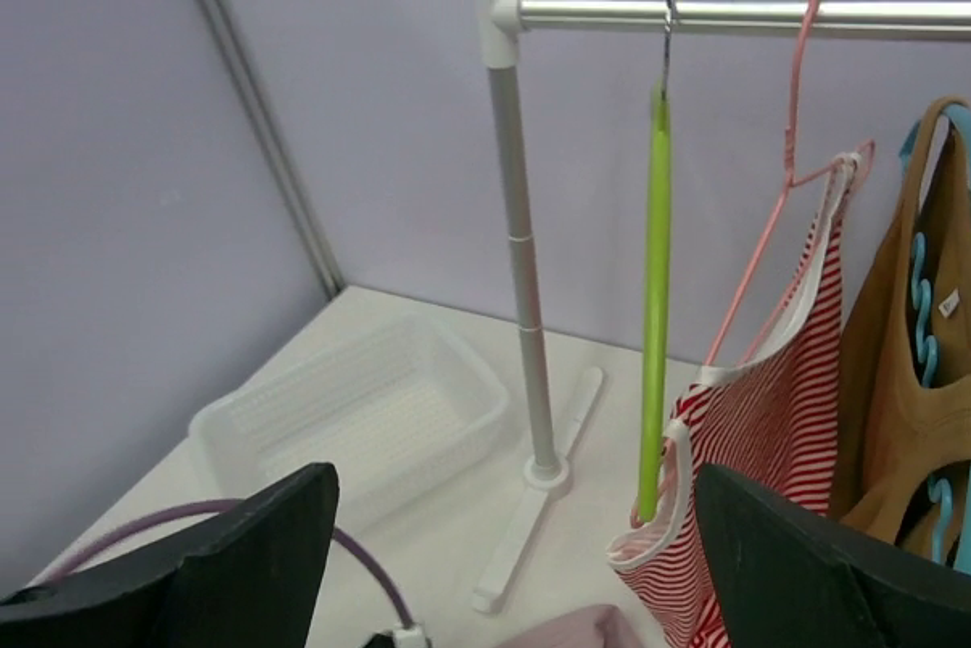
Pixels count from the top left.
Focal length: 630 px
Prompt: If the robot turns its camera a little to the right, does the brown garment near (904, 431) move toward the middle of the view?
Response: yes

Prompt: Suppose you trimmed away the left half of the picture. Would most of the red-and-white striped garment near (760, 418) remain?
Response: yes

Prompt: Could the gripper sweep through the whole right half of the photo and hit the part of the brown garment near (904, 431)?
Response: yes

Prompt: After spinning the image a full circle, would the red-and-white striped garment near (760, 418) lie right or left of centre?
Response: right

